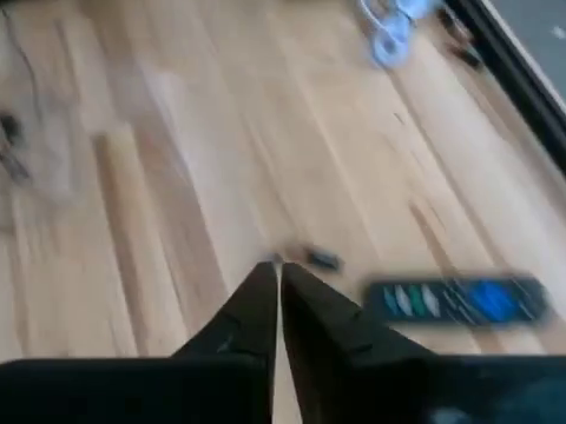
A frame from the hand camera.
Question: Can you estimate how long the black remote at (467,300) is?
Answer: 139 millimetres

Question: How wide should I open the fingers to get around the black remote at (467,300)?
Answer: 35 millimetres

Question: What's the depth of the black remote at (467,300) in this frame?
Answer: 297 millimetres

